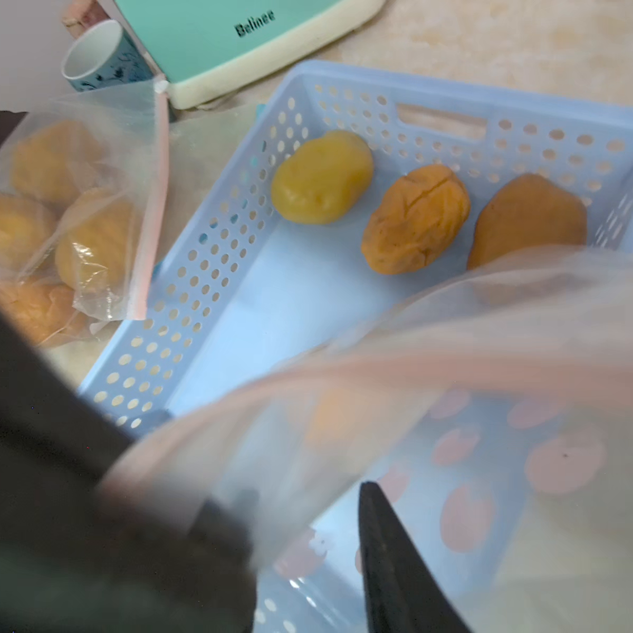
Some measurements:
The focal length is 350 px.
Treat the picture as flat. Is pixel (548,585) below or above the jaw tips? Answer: In the picture, pixel (548,585) is below the jaw tips.
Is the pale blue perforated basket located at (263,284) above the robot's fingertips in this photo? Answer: Yep.
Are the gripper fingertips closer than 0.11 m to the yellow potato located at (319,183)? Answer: Nope.
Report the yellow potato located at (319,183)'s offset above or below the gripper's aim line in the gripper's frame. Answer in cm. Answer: The up/down offset of the yellow potato located at (319,183) from the tool axis, in the gripper's frame, is 4.2 cm up.
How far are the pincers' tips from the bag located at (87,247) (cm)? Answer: 25.7 cm from the fingertips.
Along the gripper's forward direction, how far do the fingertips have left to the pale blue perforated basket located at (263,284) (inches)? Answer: About 9.3 in.
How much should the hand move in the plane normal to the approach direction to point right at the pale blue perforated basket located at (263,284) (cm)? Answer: It's 4.4 cm to the left and 4.2 cm down in the gripper's frame.
